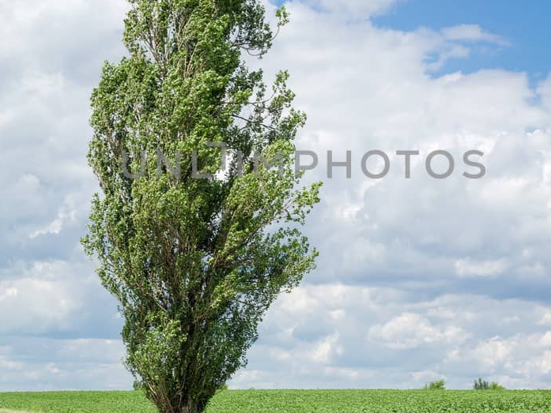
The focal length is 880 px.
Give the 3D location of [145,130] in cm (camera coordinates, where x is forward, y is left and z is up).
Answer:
(3248, 477, 281)

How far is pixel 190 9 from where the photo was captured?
109ft

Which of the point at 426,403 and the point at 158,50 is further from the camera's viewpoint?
the point at 426,403

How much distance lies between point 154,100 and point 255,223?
6.25 metres

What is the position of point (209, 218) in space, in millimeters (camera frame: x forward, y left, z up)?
(32100, 2378, -414)

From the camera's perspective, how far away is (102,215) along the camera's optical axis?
110 feet

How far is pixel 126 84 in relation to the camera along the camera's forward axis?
110ft

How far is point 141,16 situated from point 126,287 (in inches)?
406

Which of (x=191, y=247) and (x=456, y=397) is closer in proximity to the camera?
(x=191, y=247)

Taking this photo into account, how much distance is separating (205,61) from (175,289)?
8388 millimetres

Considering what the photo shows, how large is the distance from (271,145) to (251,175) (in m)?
1.32

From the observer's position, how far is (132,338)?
33281 millimetres

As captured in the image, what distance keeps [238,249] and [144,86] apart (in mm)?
7125

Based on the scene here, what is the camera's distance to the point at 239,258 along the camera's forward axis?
31770 mm

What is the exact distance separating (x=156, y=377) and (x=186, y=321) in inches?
88.9

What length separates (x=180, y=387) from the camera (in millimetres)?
32486

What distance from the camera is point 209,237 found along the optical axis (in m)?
32.1

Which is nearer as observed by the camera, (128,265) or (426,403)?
(128,265)

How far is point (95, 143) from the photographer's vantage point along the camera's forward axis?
1339 inches

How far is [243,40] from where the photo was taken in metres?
34.2

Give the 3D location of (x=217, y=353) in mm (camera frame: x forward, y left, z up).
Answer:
(32146, 2103, -5276)
